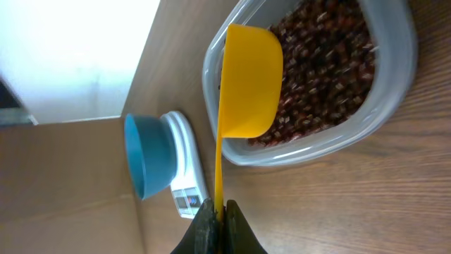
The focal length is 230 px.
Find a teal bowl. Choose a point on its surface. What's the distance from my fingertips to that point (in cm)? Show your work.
Where the fingertips would meet: at (223, 211), depth ~ 9.5 cm
Teal bowl: at (149, 140), depth ~ 38.9 cm
Forward = object depth - fingertip depth = 38.9 - 9.5 = 29.4 cm
Right of the fingertips ~ -12.5 cm
Down from the fingertips ~ -1.2 cm
Straight-line distance = sqrt(forward**2 + right**2 + down**2) = sqrt(29.4**2 + (-12.5)**2 + (-1.2)**2) = 32.0 cm
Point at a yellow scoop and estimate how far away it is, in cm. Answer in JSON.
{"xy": [252, 63], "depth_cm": 12.0}
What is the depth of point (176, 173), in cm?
43.3
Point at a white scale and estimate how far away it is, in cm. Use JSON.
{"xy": [188, 188], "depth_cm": 44.1}
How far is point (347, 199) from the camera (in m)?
0.194
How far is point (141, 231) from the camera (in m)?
1.090
